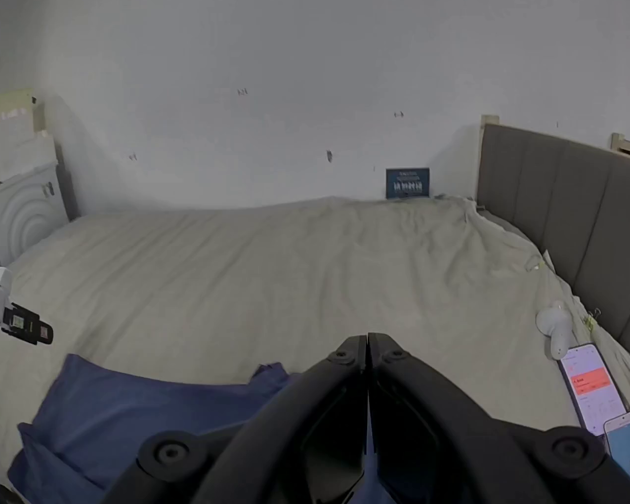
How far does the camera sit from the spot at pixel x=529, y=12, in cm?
59 centimetres
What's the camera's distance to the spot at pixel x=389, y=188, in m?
1.06 metres
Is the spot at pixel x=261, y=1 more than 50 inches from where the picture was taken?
No
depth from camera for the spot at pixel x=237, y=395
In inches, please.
15 inches
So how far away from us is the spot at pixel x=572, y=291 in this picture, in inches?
15 inches
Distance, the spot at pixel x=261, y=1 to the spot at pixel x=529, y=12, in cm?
109 centimetres
